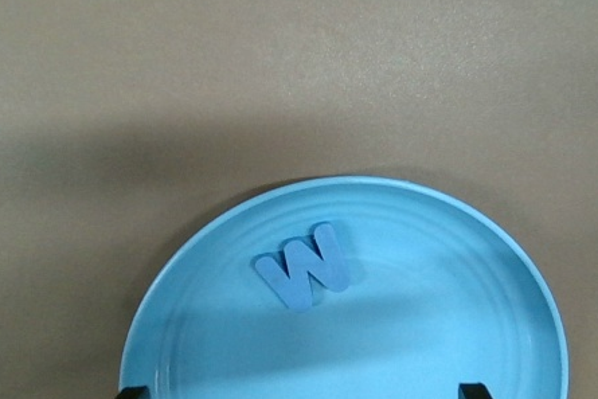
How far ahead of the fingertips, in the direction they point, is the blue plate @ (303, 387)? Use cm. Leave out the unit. 7.8
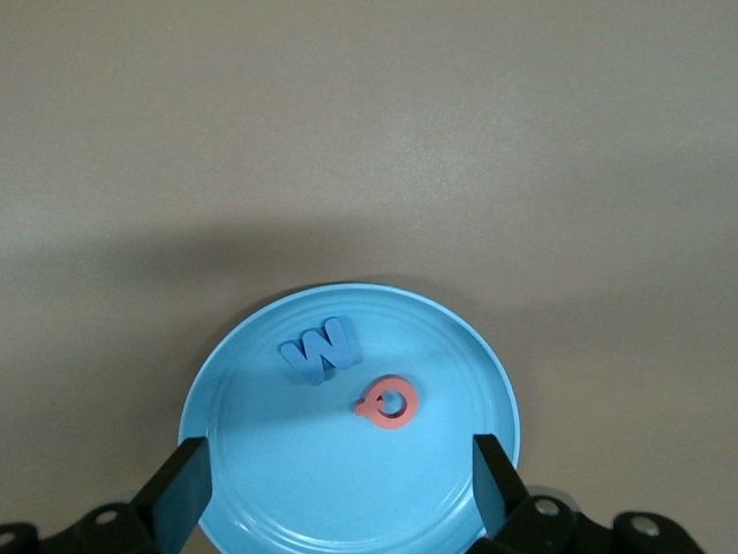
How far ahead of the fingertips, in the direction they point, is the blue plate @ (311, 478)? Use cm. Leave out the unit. 10.6
